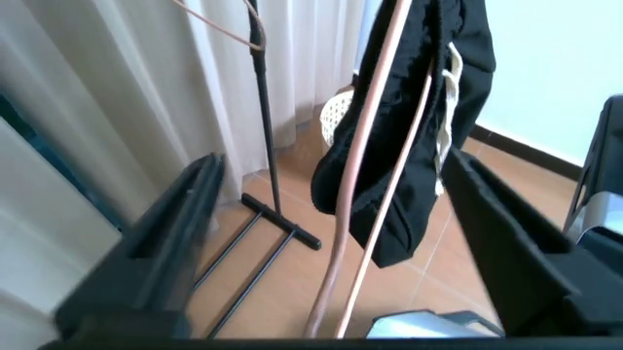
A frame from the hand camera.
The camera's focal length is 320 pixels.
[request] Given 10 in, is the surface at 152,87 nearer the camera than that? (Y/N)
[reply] N
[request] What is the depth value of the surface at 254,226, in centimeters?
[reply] I'd say 135.1 cm.
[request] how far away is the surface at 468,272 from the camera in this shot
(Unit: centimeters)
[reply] 118.1 cm, roughly.
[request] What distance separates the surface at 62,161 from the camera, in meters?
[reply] Looks like 0.676 m.
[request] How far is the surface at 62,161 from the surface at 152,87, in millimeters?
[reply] I get 250 mm.
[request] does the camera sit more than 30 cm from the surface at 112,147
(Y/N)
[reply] Y
